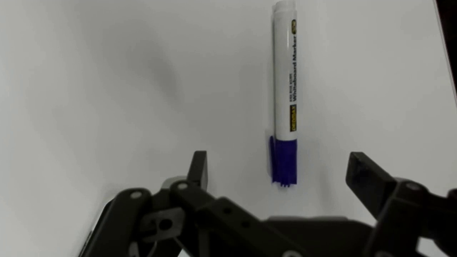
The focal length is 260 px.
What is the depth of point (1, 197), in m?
0.21
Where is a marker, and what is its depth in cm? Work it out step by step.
Position in the image: (283, 145)
Edge pixels: (274, 93), (296, 93)
Size in the image = 296 - 274 = 22 px
Actual size ≈ 1.6 cm
Depth = focal length · actual size / size in the image = 260 · 1.6 / 22 = 18.9 cm
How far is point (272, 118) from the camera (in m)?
0.20
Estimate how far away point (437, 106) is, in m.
0.20
